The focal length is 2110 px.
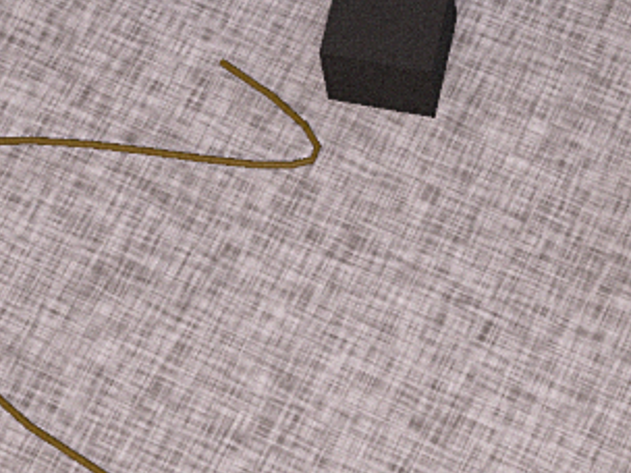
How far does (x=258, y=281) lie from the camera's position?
86.0 cm

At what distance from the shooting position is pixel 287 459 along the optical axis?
83.3 centimetres

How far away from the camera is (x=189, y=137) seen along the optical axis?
88.5 cm

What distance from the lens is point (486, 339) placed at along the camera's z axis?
33.21 inches
